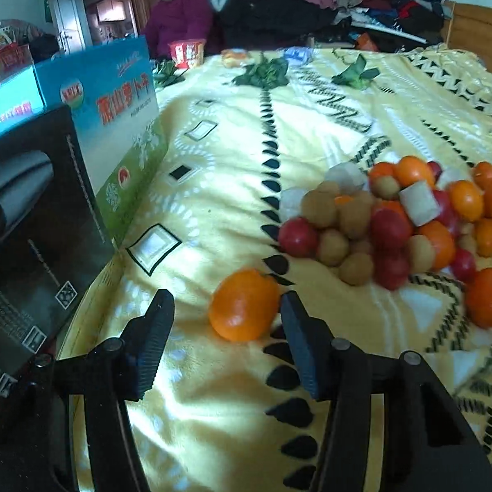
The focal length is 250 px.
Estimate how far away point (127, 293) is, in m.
0.154
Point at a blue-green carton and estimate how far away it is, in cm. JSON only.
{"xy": [116, 123], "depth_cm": 17.7}
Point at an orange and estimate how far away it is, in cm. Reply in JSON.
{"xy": [245, 306], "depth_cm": 11.6}
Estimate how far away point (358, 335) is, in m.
0.120
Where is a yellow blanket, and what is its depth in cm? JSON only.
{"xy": [214, 410], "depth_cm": 9.9}
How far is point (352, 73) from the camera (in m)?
0.471
